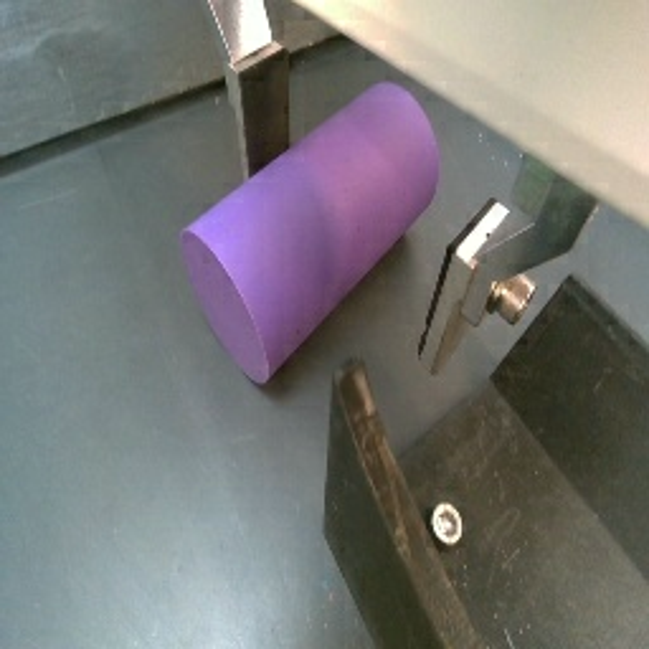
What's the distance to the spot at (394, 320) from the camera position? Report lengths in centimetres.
17.3 centimetres
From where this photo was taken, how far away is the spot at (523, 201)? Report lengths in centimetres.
10.1 centimetres
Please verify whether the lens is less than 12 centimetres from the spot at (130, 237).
No
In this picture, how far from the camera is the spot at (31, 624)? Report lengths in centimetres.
11.9 centimetres
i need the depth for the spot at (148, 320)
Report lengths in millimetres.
171 millimetres
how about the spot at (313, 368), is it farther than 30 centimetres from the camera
No
